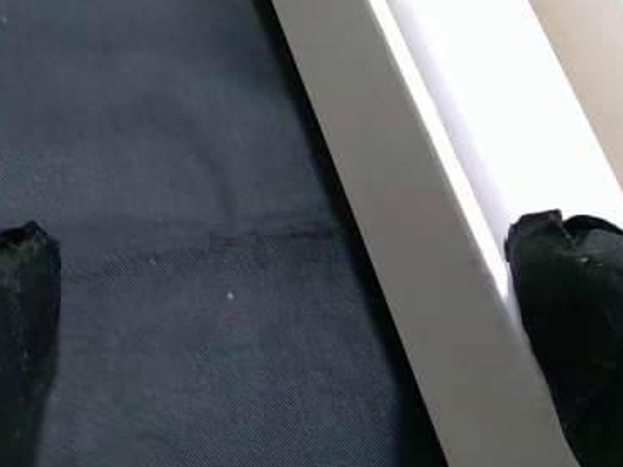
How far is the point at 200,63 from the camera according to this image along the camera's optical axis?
0.485ft

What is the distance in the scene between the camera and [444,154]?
103mm

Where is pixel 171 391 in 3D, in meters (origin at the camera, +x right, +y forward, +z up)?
(-0.024, 0.117, -0.027)

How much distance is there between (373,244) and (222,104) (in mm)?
50

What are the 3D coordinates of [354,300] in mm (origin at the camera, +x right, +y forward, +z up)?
(8, 136, -13)

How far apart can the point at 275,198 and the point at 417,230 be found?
38mm

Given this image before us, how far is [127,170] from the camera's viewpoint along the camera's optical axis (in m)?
0.131

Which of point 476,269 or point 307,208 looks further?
point 307,208

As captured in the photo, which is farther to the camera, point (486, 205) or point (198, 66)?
point (198, 66)

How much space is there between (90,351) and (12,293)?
0.035m

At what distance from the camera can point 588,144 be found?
11.8cm

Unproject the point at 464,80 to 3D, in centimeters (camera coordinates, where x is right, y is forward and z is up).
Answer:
(2.4, 11.0, 2.4)

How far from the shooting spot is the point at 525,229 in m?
0.100

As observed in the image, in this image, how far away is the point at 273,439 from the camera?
0.120 meters

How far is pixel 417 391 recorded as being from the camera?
0.132 metres

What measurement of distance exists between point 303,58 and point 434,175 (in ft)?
0.126

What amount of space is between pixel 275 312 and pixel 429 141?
0.046 metres

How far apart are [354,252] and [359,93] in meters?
0.038

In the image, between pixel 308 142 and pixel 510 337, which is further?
pixel 308 142

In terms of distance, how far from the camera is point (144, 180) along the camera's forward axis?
0.430 ft

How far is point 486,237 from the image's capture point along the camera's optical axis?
10.1cm
